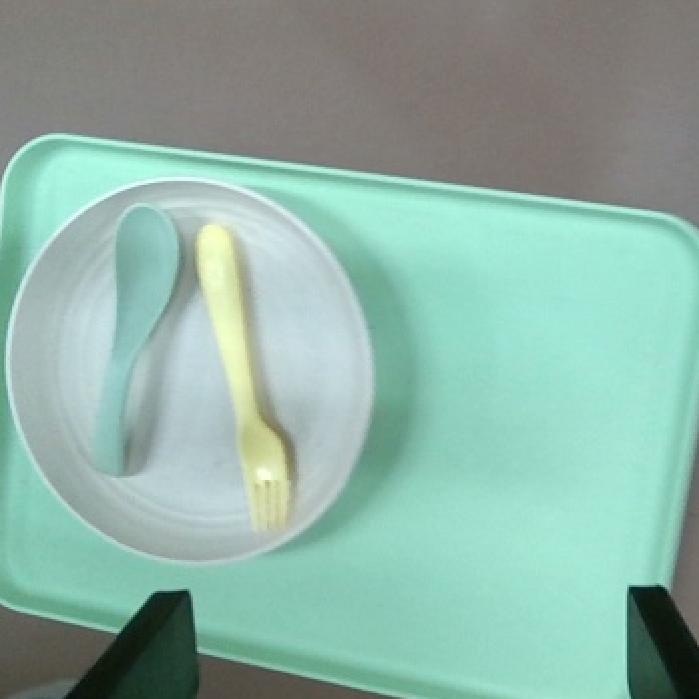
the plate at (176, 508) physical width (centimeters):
19
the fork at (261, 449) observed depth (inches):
16
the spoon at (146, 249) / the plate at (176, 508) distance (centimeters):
14
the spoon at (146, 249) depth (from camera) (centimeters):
39
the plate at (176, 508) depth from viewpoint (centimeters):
41
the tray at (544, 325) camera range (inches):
15
